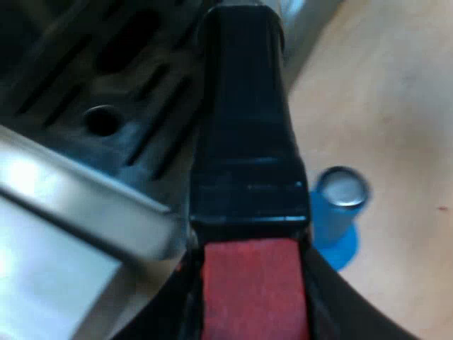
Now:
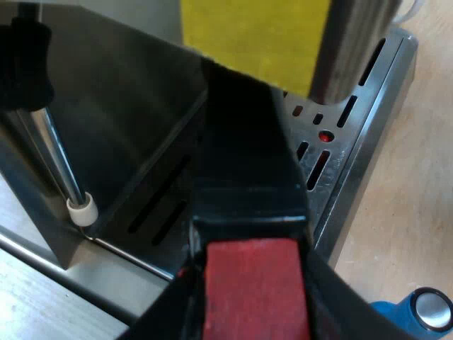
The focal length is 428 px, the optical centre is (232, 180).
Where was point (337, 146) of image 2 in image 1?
hidden
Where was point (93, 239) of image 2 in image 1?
out of view
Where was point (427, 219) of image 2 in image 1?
[370, 110]
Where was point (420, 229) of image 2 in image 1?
[362, 121]
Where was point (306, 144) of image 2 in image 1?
hidden
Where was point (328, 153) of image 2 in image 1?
hidden
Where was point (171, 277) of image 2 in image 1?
on the gripper
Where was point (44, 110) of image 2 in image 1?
out of view
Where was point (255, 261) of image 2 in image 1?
moved
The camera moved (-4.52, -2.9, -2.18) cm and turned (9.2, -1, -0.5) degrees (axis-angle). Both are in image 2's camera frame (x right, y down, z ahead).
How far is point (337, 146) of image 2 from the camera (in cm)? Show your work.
Same point in image 1: hidden, so can't triangulate
Depth ≈ 29.7 cm
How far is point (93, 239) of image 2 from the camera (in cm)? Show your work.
Same point in image 1: out of view, so can't triangulate
Depth ≈ 24.1 cm
